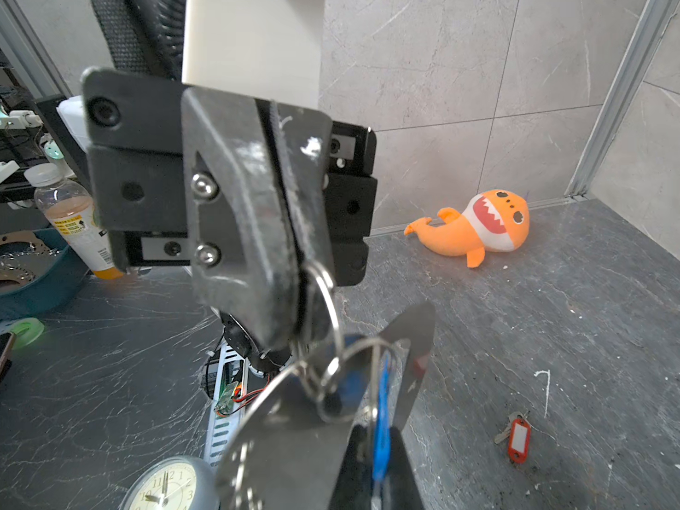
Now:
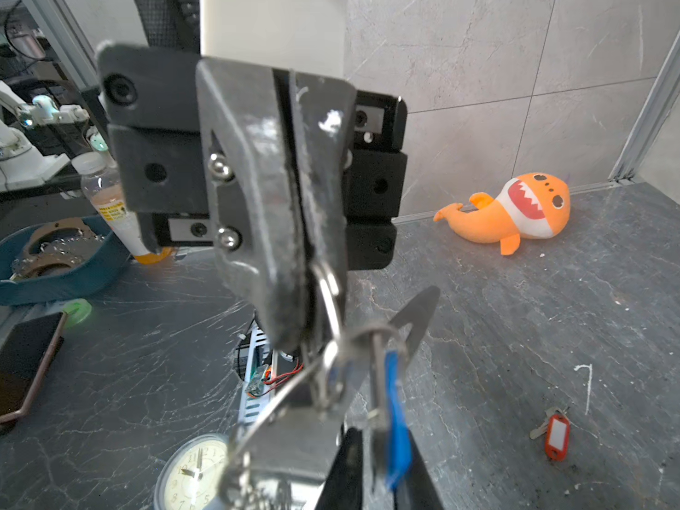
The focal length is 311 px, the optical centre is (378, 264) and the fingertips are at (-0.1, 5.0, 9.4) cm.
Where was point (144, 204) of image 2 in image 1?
[118, 222]
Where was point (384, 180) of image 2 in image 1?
[356, 202]
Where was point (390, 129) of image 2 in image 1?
[361, 156]
